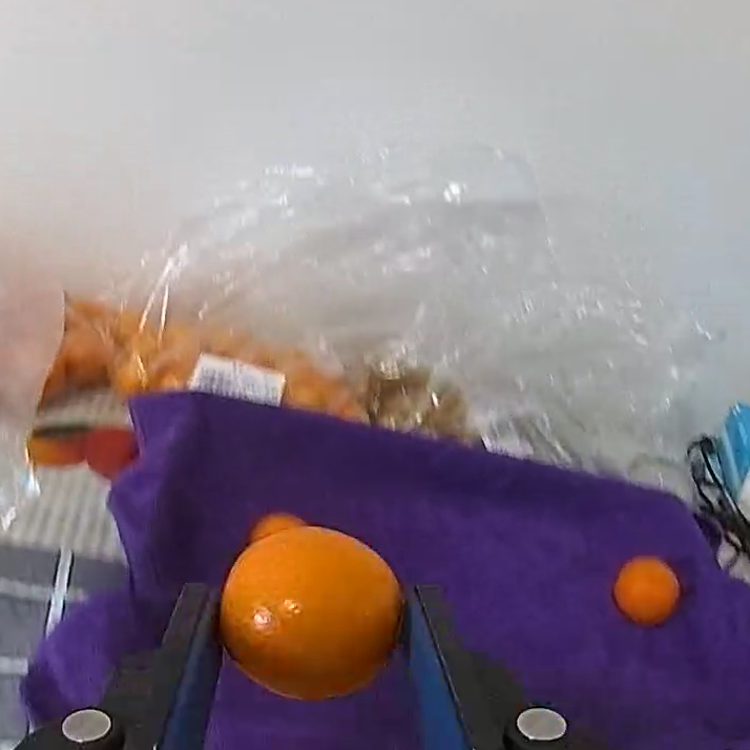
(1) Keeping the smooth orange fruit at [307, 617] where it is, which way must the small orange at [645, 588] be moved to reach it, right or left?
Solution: Left.
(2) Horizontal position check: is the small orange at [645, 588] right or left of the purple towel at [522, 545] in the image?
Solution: Right.
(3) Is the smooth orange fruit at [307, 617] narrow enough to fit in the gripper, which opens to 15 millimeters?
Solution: No.
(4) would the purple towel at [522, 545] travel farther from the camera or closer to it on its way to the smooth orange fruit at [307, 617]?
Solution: Closer.
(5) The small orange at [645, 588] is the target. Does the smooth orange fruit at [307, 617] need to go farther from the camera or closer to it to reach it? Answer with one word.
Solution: Farther.
